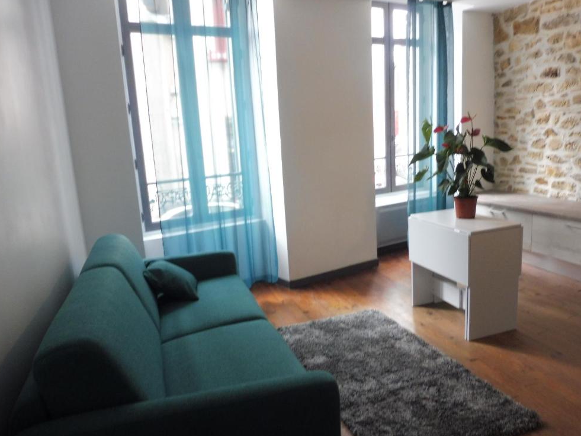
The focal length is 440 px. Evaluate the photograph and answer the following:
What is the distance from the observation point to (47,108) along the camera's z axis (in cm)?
251

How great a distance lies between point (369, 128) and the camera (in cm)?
426

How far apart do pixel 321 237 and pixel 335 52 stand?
1700 millimetres

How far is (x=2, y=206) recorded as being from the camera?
153 cm

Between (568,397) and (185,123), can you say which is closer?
(568,397)

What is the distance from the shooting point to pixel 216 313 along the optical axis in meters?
2.42

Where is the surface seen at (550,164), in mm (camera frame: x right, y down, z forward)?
(2668, -543, 4513)

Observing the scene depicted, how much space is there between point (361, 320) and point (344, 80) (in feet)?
7.16

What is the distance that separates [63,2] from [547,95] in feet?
14.4

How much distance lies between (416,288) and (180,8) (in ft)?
9.40

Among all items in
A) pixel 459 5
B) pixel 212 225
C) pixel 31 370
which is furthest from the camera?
pixel 459 5

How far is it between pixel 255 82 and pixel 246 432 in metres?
3.05

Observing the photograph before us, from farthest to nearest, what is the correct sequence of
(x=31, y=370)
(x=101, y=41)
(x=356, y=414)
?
(x=101, y=41) > (x=356, y=414) > (x=31, y=370)

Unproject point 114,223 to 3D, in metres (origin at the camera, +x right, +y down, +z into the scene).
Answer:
(-1.34, 0.04, 3.30)

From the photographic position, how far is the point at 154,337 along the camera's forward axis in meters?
2.02

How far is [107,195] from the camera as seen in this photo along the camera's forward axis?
325 centimetres

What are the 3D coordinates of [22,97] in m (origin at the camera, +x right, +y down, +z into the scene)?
(-1.24, -0.56, 2.01)

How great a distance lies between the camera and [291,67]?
3.77 m

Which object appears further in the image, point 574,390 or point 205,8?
point 205,8

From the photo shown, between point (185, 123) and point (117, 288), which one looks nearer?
point (117, 288)

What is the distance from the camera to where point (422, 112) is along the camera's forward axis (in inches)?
183

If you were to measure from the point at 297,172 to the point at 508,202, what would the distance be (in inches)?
84.6

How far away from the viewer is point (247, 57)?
3729 mm
